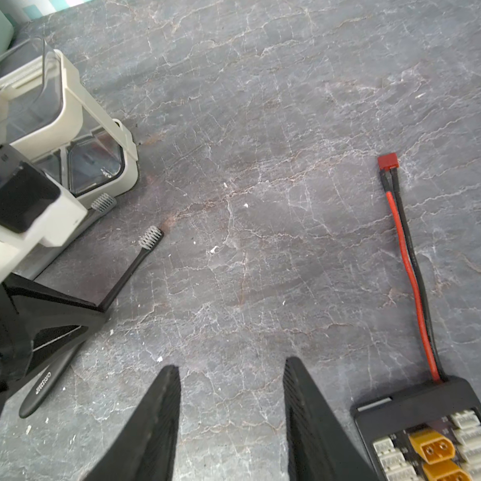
[request] Is the black connector board at pixel (419,410) within a radius of 30cm around the gripper fingertips?
[reply] Yep.
[request] At what distance from the camera does the toothbrush holder at pixel (85,125) appear?
[reply] 22cm.
[request] how do i move the hand so it points straight at the toothbrush holder at pixel (85,125), left/right and up/down
[reply] 12cm to the left; 6cm up.
[request] Should the hand be moved left or right to match up with the red-and-black lead at pixel (406,259)?
[reply] Right.
[request] What is the projected distance from the fingertips to the red-and-black lead at pixel (406,259) along the approach direction?
[reply] 10cm.
